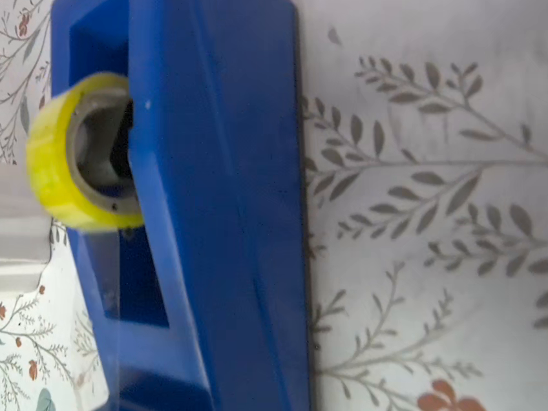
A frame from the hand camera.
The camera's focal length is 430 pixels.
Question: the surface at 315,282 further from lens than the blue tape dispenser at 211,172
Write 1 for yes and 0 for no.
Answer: 1

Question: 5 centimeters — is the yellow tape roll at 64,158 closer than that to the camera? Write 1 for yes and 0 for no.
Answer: 0

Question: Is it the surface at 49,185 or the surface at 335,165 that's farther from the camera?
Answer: surface at 335,165

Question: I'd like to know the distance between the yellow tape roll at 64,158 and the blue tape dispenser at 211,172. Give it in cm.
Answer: 3.8

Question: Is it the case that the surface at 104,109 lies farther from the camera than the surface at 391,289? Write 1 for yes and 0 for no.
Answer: 0

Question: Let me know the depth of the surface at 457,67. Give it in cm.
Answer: 13.5

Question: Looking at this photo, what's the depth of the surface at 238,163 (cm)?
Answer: 12.0

